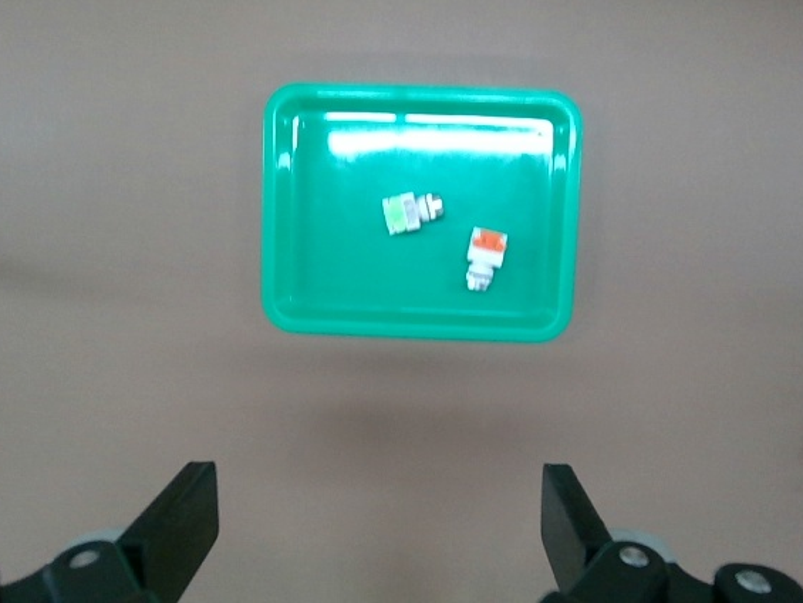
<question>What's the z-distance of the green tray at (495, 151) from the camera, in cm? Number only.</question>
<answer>59.7</answer>
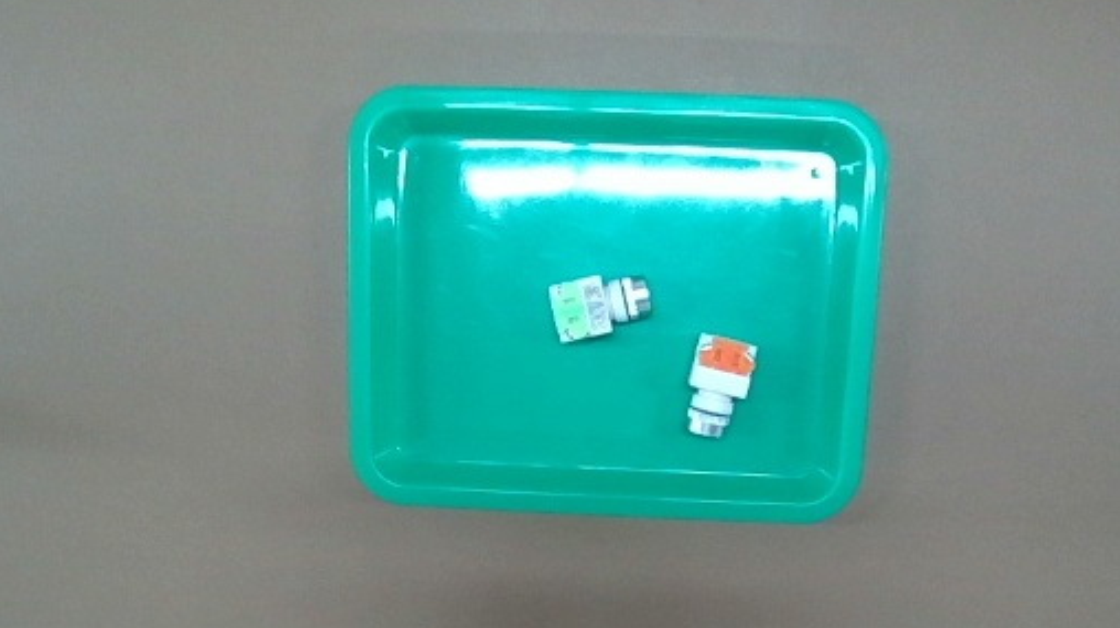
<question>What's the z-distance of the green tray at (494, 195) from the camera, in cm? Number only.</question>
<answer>55.5</answer>
